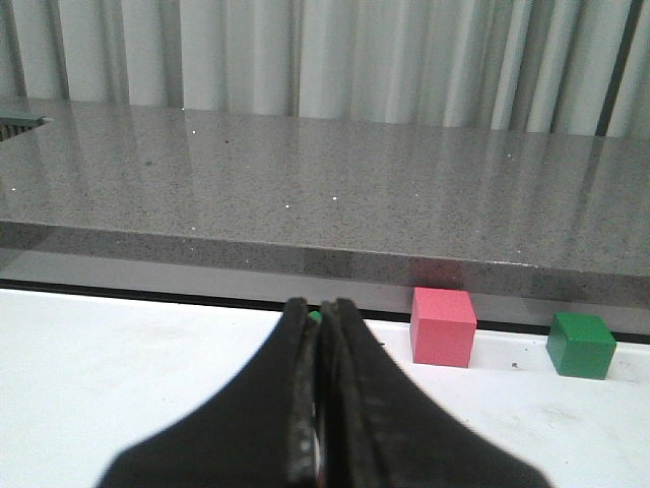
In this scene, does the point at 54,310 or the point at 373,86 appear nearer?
the point at 54,310

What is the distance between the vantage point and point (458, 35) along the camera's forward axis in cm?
104.4

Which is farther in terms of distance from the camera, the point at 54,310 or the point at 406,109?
the point at 406,109

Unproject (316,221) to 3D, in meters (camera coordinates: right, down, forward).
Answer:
(-0.012, 0.000, 0.642)

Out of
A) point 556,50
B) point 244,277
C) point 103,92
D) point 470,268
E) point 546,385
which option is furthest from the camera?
point 103,92

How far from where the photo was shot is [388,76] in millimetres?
1094

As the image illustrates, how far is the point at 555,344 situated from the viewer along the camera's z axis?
21.63 inches

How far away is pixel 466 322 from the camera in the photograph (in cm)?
51.5

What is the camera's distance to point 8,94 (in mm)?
1224

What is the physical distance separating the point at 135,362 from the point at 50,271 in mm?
200

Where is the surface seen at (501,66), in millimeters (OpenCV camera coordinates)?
(377, -333, 1078)

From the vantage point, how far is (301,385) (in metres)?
0.08

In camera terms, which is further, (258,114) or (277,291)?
(258,114)

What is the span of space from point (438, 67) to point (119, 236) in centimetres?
78.8

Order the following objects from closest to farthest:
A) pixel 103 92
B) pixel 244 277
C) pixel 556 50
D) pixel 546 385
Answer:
pixel 546 385
pixel 244 277
pixel 556 50
pixel 103 92

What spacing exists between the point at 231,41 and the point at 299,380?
1140 millimetres

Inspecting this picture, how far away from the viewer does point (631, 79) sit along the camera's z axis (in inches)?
41.33

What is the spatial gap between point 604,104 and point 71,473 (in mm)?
1154

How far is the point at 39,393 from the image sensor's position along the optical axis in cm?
48.1

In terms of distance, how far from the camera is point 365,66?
1.12 meters

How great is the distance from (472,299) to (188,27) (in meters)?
0.86

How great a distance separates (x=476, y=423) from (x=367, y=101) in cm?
81.9

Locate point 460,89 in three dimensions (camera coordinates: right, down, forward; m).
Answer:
(0.295, -0.288, 1.096)
